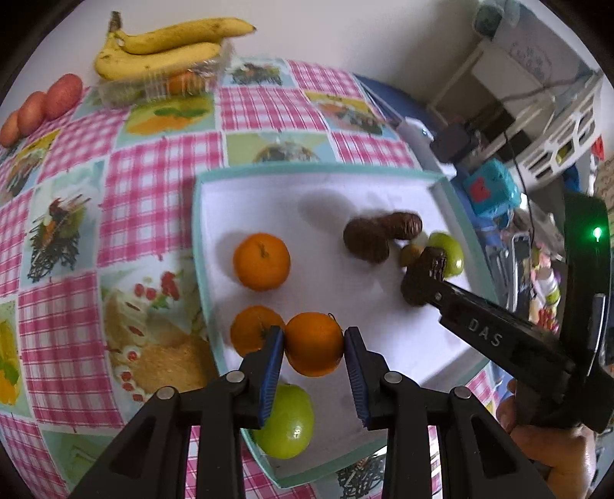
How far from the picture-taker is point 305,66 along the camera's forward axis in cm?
29.8

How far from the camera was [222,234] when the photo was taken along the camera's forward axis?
168mm

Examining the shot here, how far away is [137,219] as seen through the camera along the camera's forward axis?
15.1 cm

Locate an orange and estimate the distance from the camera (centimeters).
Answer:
(314, 346), 10.6 centimeters

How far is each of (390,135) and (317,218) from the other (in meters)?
0.194

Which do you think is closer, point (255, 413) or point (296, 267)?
point (255, 413)

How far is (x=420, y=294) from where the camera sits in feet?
0.556

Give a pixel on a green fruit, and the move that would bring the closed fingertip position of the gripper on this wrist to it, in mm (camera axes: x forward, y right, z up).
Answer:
(290, 422), offset (-20, -11, -50)

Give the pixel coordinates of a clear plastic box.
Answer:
[165, 83]

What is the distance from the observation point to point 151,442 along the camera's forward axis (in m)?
0.040

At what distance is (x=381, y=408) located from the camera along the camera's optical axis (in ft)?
0.210

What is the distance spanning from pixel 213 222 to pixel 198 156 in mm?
73

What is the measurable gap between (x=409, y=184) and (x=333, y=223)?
0.415 feet

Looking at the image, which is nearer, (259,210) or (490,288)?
(259,210)

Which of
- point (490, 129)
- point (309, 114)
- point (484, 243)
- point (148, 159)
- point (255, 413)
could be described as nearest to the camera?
point (255, 413)

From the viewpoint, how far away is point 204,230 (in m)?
0.161

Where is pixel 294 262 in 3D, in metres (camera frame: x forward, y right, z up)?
(0.179, -0.012, 0.005)

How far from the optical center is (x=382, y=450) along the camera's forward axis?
0.151m

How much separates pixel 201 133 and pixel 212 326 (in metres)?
0.184

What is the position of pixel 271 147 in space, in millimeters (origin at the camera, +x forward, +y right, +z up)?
(205, -38, 119)
